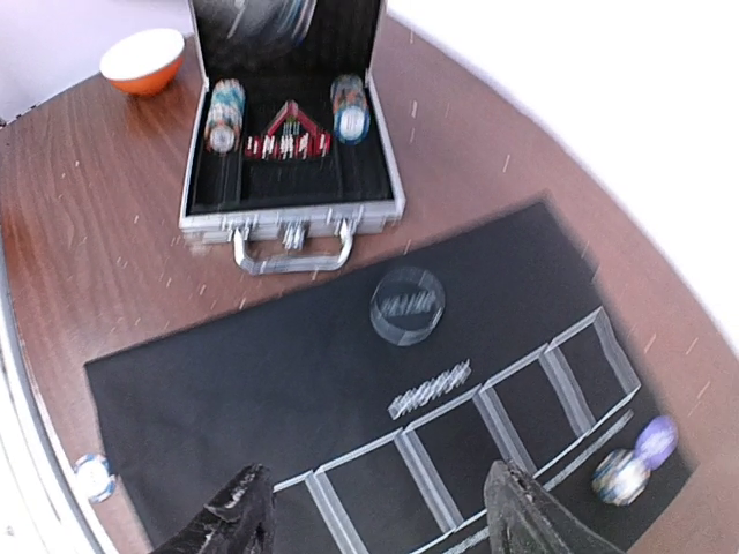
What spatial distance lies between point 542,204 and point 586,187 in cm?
9.9

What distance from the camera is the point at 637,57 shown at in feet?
1.175

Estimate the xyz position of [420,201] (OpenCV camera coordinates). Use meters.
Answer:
(0.048, -0.077, 0.404)

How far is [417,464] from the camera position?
281 millimetres

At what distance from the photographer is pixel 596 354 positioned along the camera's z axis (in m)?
0.343

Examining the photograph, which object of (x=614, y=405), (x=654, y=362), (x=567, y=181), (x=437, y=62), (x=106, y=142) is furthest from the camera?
(x=437, y=62)

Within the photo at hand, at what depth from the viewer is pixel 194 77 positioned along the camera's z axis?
45.5cm

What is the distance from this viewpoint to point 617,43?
370 millimetres

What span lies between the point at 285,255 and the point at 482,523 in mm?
286

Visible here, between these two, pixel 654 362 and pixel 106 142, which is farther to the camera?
pixel 106 142

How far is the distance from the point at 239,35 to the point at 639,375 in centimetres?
56.4

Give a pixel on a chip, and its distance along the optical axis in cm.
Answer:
(618, 476), 26.7 cm

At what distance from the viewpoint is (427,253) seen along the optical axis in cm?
37.0

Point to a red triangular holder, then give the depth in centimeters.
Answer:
(290,132), 40.8 centimeters

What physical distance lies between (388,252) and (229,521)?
31.3cm

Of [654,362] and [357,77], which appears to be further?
[357,77]

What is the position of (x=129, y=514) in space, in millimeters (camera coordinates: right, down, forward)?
(-192, 188, 226)

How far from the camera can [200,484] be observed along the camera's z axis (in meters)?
0.247

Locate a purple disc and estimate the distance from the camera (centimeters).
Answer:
(657, 439), 30.4 centimeters

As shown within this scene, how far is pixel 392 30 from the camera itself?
576mm
